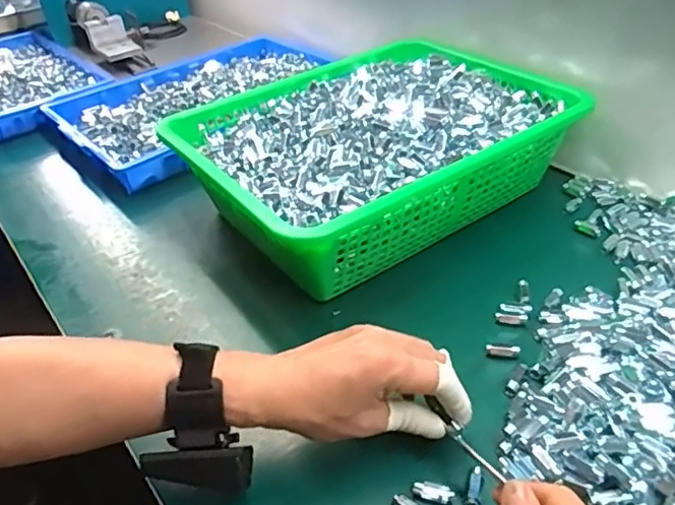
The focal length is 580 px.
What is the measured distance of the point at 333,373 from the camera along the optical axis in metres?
0.378

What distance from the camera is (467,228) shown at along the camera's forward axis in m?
0.632

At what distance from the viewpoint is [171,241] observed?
676mm

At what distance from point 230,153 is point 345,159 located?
0.442ft

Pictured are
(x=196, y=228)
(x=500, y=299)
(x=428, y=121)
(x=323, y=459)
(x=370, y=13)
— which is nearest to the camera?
(x=323, y=459)

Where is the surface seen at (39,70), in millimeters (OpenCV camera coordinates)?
(-528, -322, 1032)

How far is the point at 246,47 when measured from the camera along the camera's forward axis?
3.419ft

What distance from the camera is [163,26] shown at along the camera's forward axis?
119.3 cm

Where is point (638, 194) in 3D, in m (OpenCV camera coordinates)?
(0.327, -0.063, 0.627)

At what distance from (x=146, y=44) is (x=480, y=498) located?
1.028 meters

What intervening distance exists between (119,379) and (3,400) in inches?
2.53

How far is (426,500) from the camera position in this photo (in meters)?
0.395

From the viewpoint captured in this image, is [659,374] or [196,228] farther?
[196,228]

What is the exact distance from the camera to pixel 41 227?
704mm

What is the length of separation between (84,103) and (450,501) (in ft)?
2.652

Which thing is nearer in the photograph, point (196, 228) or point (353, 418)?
point (353, 418)

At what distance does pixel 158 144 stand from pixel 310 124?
0.808 ft

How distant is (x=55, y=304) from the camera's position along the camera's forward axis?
59.5 centimetres

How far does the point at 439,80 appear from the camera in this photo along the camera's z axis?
26.88 inches

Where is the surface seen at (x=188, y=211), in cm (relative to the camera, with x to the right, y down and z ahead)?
(-18.0, -4.9, 70.7)

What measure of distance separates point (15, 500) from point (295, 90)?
40.63 inches

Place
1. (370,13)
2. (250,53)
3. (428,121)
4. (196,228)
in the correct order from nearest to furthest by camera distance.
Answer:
(428,121)
(196,228)
(370,13)
(250,53)

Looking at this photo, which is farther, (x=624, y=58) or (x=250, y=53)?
(x=250, y=53)
